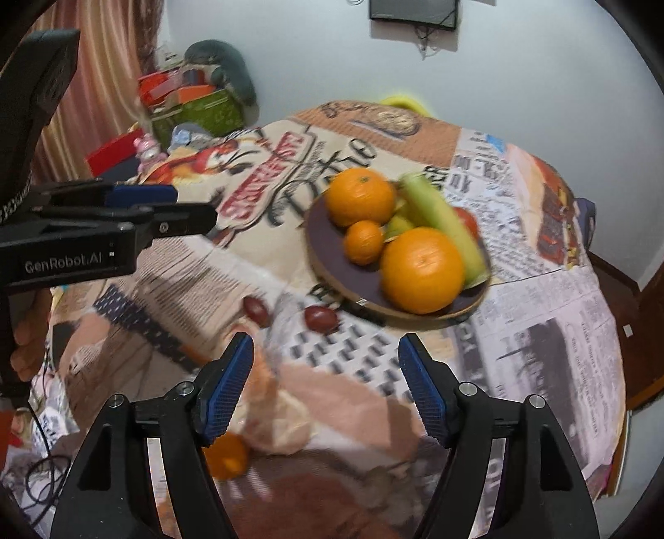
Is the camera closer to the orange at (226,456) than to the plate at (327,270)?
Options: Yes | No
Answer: Yes
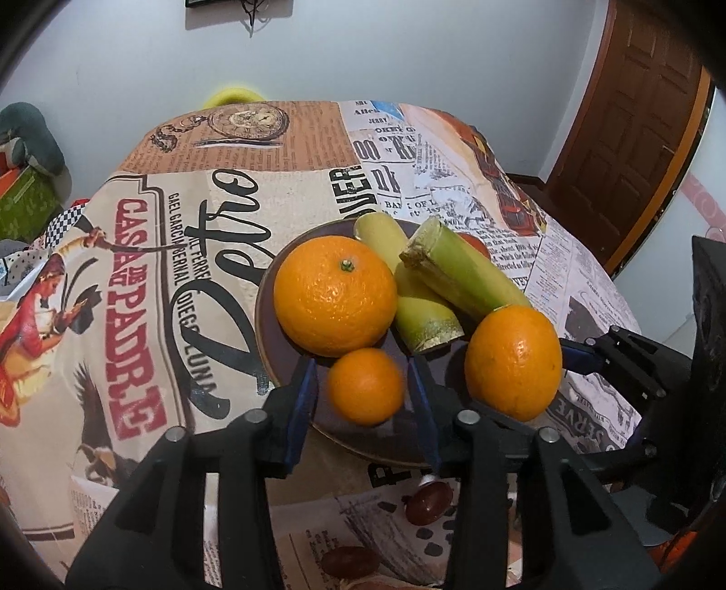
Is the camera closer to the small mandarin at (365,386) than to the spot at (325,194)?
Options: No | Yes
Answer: Yes
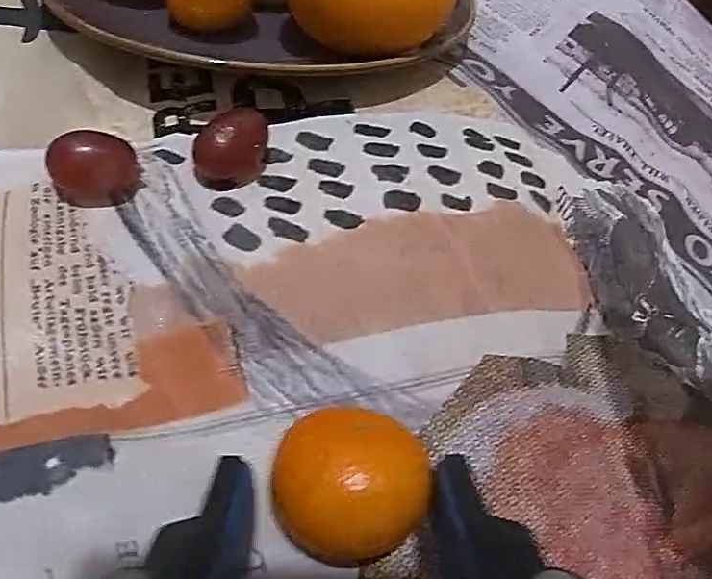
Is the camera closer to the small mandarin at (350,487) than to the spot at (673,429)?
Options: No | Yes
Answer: Yes
